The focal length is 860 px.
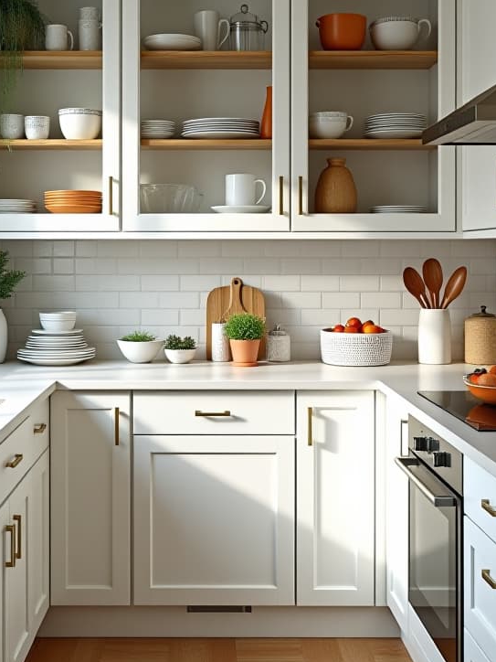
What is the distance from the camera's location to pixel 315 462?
3.06 meters

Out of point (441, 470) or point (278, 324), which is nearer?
point (441, 470)

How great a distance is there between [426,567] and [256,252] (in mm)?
1544

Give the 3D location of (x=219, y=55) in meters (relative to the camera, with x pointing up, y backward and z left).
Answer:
(1.06, -3.25, 0.11)

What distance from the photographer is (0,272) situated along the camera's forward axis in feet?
11.1

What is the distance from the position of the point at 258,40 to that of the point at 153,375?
136cm

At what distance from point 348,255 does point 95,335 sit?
1114mm

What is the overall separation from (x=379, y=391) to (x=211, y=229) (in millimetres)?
869

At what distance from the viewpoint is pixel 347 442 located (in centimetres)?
306

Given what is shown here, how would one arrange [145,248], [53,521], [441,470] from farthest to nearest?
[145,248]
[53,521]
[441,470]

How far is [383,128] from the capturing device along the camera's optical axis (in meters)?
3.33

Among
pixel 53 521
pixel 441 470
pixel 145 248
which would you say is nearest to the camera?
pixel 441 470

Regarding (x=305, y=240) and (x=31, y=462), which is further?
(x=305, y=240)

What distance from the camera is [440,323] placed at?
3.47 meters

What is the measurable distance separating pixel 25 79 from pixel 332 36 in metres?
1.24

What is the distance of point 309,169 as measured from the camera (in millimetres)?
3375

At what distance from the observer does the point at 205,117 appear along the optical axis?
3.45 meters

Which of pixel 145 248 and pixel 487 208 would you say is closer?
pixel 487 208

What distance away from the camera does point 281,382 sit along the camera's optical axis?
3.03 m

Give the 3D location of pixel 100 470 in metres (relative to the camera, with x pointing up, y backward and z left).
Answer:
(-0.49, -3.03, 0.51)

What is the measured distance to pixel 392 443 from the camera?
2.95 meters

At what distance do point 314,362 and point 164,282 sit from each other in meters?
0.70

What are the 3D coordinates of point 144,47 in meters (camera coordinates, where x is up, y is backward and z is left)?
(1.10, -3.27, 0.40)
